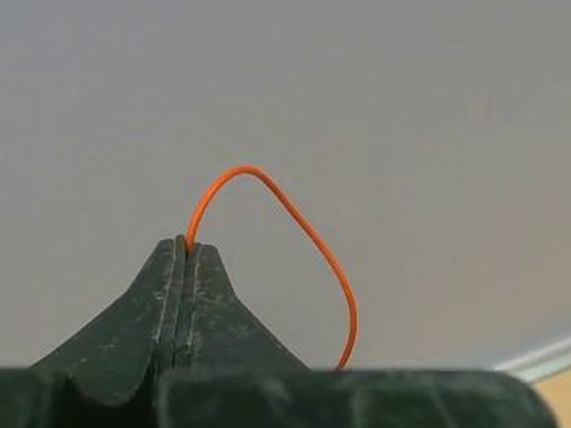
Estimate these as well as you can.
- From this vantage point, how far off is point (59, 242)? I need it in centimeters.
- 42.5 cm.
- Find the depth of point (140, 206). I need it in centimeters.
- 43.3 cm.
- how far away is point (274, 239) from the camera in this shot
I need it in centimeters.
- 49.9 cm.
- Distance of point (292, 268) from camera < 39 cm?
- No.
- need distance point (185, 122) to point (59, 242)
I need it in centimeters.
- 12.2 cm.
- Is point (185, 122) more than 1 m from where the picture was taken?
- No.
